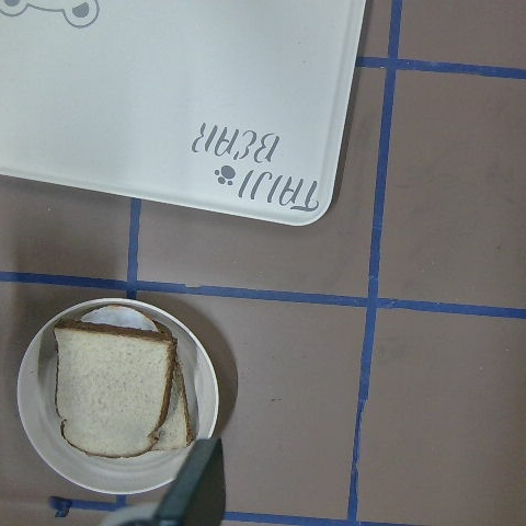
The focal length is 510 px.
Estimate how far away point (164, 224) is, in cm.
51.5
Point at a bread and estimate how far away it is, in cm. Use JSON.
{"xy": [114, 369], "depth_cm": 48.1}
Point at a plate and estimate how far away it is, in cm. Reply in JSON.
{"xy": [141, 473], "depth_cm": 52.6}
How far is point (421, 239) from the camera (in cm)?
51.6
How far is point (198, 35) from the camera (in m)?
0.497
